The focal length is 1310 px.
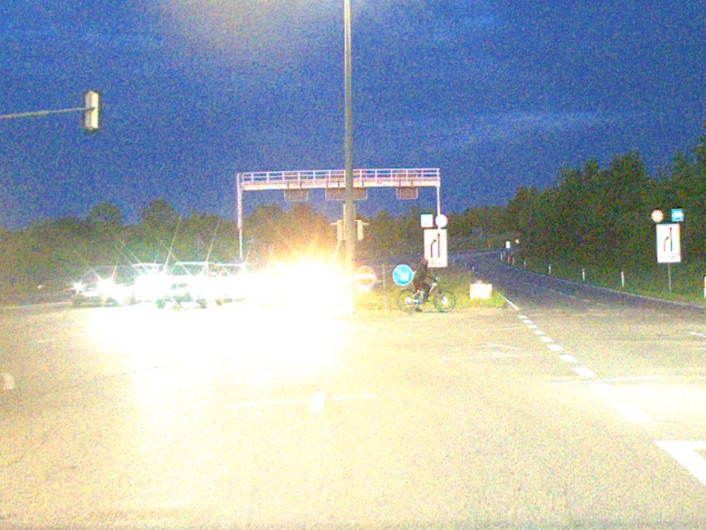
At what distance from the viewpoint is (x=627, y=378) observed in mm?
18774

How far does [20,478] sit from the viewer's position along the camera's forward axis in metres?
9.97

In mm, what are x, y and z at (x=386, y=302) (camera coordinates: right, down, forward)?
(1221, 1286, 47233)

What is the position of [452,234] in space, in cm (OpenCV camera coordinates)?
(550, -160, 7234)

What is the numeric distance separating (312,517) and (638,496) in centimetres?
226

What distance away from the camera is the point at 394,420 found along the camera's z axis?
534 inches

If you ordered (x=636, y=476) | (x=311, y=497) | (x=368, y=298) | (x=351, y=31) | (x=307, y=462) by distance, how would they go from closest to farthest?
(x=311, y=497), (x=636, y=476), (x=307, y=462), (x=351, y=31), (x=368, y=298)

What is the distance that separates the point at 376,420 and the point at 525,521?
5.62 m

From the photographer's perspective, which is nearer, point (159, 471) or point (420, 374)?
point (159, 471)

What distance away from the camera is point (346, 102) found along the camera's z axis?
42.1m

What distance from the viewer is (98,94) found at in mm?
43220

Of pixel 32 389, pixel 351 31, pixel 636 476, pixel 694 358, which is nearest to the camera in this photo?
pixel 636 476

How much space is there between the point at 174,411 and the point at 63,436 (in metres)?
2.34

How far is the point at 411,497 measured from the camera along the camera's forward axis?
9.00 m

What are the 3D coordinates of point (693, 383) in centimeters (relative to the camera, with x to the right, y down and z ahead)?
(475, 158, 1799)

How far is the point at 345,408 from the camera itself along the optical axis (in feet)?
49.0

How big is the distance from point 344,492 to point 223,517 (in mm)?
1106

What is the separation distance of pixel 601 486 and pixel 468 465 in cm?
136

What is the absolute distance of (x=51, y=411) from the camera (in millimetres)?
14709

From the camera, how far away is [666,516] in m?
8.16

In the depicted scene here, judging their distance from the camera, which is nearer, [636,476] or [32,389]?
[636,476]

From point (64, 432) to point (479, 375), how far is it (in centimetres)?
816
